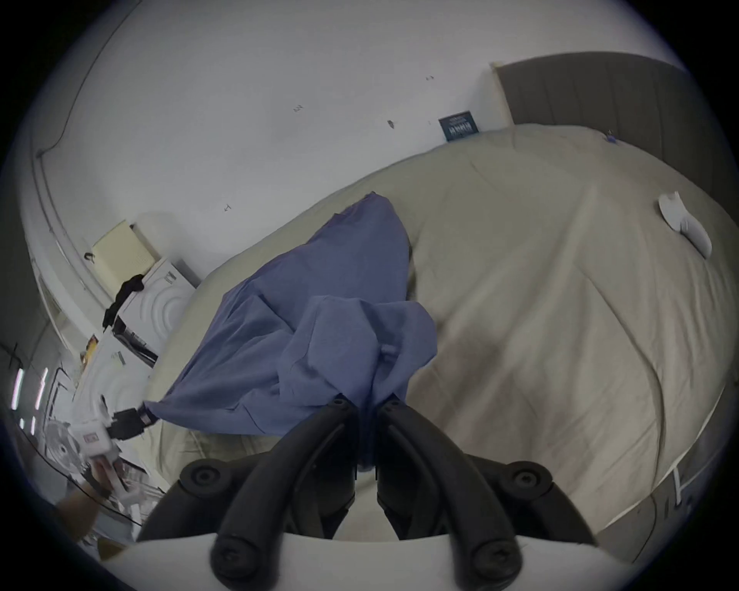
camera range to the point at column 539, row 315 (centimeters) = 16
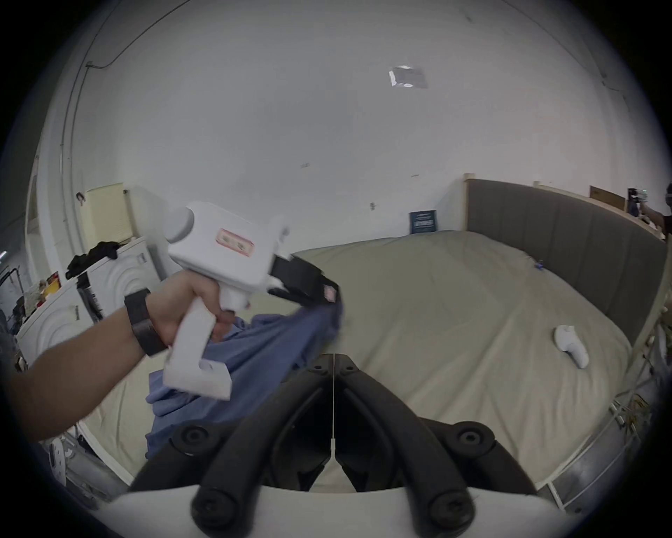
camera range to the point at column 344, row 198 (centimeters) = 105
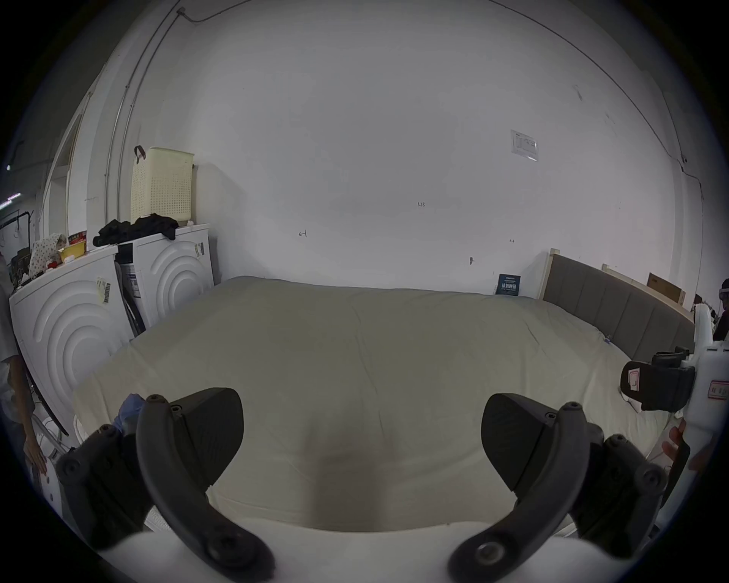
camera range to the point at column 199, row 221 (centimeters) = 115
